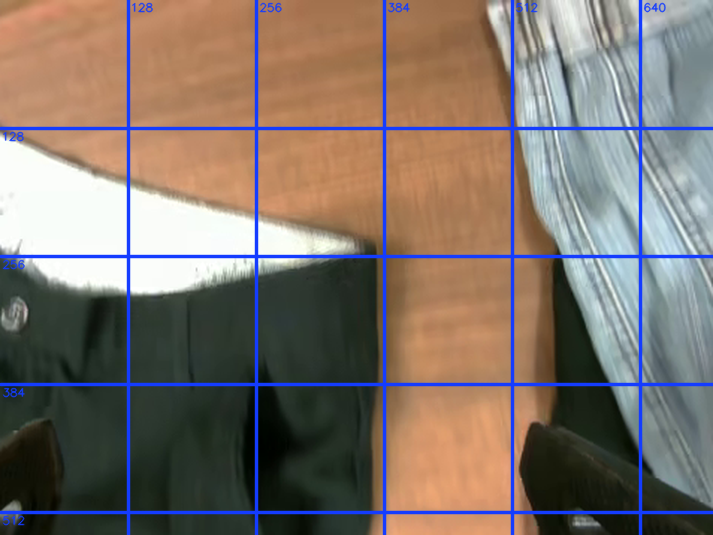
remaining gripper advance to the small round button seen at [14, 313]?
17.8 centimeters
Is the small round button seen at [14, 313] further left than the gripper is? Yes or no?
Yes
